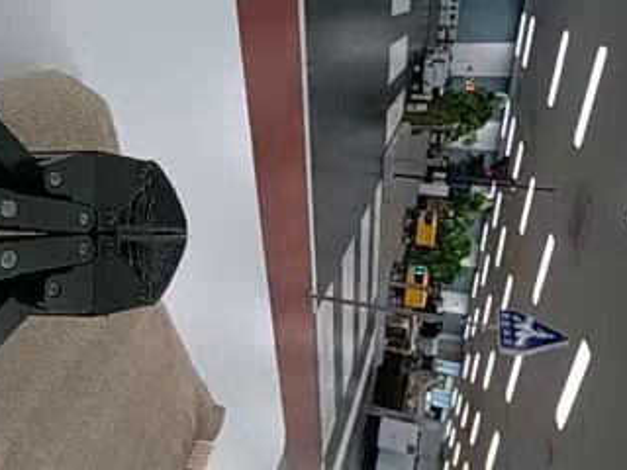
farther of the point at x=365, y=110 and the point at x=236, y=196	the point at x=365, y=110
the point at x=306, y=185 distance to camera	3.39 metres
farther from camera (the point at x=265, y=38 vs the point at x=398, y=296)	the point at x=398, y=296
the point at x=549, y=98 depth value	7.59 metres
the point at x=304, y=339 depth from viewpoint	3.88 metres
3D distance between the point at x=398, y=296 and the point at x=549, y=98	4.73 metres
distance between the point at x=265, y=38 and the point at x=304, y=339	2.56 metres
